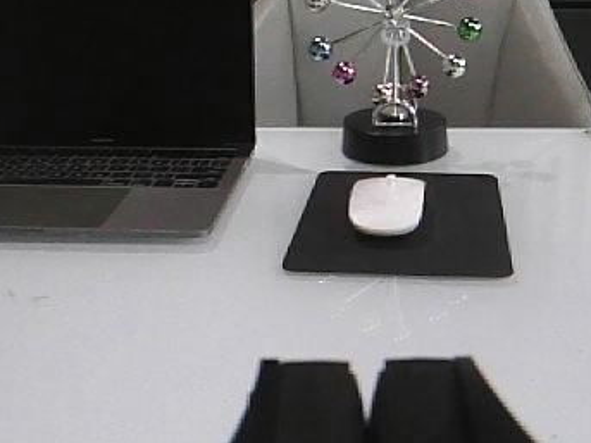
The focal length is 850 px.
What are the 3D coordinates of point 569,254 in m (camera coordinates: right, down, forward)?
(0.199, 0.024, 0.607)

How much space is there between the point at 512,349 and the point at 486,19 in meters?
0.604

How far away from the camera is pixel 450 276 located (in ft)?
1.902

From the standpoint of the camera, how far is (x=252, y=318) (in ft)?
1.776

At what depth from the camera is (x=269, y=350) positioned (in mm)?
506

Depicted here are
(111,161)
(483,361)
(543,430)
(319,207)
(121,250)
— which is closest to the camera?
(543,430)

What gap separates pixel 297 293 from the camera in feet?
1.870

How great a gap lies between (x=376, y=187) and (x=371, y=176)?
90 millimetres

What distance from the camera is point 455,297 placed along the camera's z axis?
1.822 ft

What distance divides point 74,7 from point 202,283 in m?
0.368

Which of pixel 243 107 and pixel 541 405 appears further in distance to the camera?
pixel 243 107

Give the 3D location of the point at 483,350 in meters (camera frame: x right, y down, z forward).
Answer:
(0.110, 0.076, 0.495)

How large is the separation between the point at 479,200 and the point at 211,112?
0.927 ft

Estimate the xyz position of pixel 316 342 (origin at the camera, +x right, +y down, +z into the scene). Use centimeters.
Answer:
(1.3, 7.2, 51.2)

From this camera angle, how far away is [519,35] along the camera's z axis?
0.974 metres

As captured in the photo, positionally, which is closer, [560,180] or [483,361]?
[483,361]

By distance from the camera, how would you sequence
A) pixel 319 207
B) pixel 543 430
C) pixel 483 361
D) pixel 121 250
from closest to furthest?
1. pixel 543 430
2. pixel 483 361
3. pixel 121 250
4. pixel 319 207

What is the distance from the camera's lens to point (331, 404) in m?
0.103

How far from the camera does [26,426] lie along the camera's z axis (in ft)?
1.478

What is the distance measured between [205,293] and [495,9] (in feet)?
1.965

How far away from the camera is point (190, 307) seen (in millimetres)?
559

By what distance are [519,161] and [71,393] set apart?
1.589 feet
